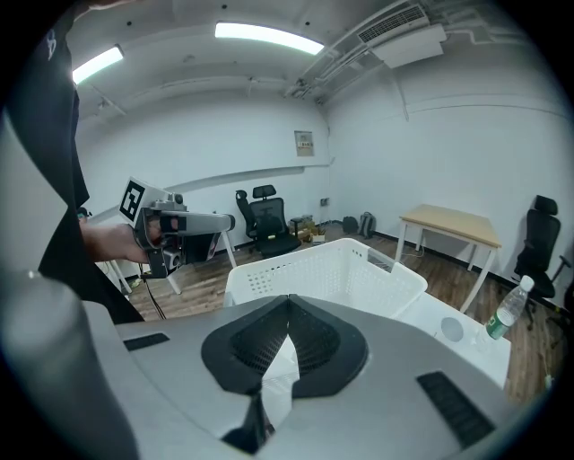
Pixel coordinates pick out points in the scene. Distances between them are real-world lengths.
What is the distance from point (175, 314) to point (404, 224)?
9.001 feet

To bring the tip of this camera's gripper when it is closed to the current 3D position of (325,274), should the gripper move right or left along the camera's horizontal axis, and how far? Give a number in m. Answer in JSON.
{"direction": "right", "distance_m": 0.121}

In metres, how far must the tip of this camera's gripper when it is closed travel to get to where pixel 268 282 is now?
0.271

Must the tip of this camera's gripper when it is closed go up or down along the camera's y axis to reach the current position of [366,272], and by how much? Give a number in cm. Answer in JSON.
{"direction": "down", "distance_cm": 6.5}

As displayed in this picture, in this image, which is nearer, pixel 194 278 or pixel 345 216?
pixel 194 278

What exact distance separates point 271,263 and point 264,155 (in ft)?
8.190

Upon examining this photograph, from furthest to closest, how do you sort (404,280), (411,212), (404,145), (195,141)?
(195,141)
(404,145)
(411,212)
(404,280)

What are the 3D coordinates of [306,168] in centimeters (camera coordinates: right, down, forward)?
(39.0, -131.1, 278.9)

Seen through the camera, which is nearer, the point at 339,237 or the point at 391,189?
the point at 391,189

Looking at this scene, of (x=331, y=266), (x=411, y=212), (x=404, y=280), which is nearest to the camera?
(x=404, y=280)

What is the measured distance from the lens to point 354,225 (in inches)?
103.37

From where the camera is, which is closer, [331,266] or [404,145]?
[331,266]

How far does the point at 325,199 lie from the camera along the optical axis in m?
3.182

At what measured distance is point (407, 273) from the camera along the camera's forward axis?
0.214 meters

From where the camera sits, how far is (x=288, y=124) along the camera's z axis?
234.3 centimetres

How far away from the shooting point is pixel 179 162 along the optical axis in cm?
175.4

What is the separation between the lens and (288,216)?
2.911 metres

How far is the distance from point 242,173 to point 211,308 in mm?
2160

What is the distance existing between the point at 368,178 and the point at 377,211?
64.6 cm

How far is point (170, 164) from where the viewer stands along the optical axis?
1.696 metres

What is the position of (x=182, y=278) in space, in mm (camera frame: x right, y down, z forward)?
(-1744, 806, 1851)

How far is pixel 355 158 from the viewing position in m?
2.356

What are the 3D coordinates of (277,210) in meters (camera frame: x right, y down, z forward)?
(-0.156, -0.271, 1.981)

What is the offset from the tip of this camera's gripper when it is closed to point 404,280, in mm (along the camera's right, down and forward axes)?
(246, 52, 112)

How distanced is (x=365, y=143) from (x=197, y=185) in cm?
308.3

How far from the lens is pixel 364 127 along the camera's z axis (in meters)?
1.953

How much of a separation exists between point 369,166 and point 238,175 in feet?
7.876
